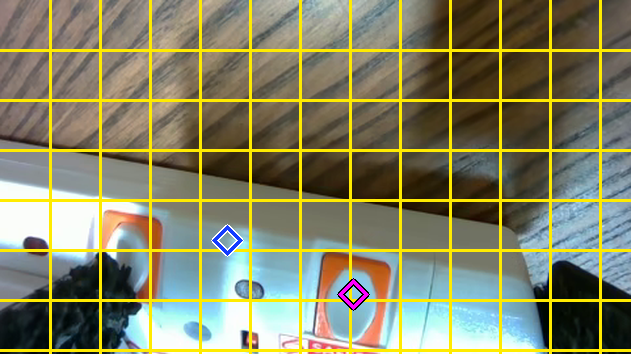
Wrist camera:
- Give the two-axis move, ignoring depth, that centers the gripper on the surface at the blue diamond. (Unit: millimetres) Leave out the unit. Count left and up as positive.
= [+24, +10]
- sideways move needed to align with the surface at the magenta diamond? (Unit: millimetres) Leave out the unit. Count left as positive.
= -3
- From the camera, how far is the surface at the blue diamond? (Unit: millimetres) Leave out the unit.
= 93
